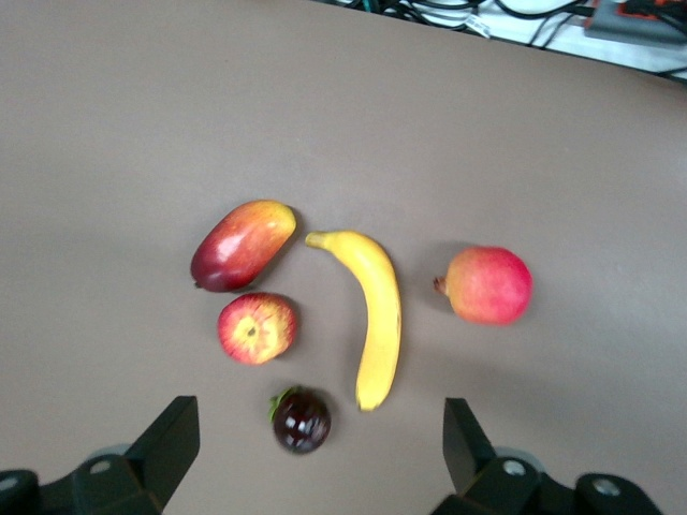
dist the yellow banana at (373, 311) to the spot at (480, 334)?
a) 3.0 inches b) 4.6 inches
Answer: b)
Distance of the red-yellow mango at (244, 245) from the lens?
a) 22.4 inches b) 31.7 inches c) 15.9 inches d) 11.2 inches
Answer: c)
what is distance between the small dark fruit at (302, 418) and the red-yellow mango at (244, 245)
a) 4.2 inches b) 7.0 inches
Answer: b)
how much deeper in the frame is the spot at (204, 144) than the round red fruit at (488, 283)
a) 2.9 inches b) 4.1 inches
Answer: b)
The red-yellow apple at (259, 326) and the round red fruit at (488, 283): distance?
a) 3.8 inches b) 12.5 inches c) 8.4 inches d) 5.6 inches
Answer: c)
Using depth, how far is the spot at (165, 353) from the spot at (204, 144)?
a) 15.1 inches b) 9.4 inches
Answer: b)
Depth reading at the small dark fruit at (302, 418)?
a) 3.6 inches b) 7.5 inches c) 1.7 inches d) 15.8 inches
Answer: d)
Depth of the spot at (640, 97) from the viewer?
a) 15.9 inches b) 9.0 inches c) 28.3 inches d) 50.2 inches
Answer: a)
